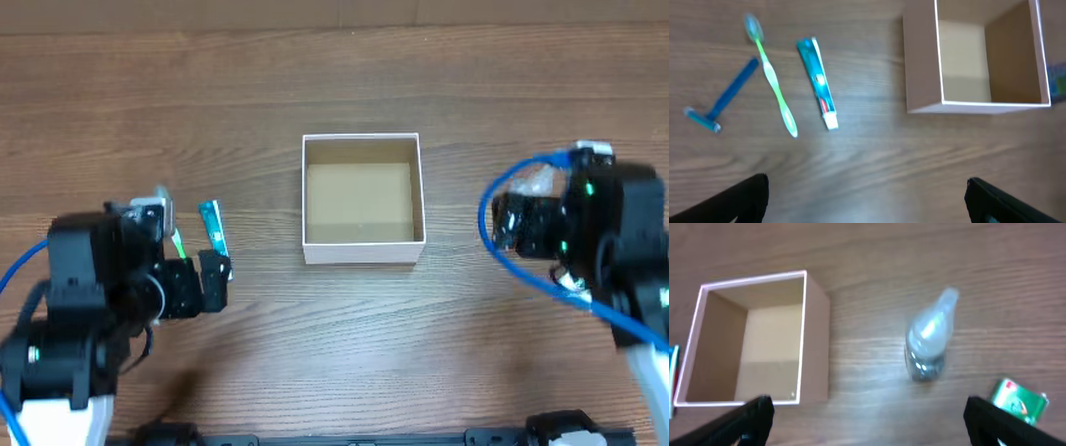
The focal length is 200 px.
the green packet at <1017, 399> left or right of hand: right
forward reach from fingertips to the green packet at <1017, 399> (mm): 138
